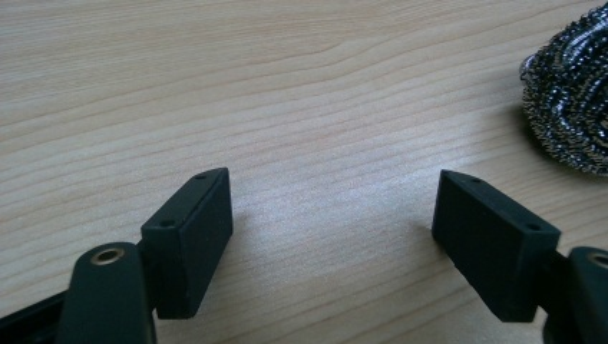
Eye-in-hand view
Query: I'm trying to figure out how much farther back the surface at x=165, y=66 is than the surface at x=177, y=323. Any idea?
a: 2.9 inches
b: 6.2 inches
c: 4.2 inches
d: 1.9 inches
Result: d
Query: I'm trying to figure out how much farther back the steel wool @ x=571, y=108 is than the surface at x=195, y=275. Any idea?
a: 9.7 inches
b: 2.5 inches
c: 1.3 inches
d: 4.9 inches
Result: c
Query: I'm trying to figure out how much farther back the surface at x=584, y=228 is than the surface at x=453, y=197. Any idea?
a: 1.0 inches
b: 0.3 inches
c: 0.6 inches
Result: a
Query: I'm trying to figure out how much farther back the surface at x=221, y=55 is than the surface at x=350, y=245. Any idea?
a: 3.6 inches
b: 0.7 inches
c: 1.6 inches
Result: c
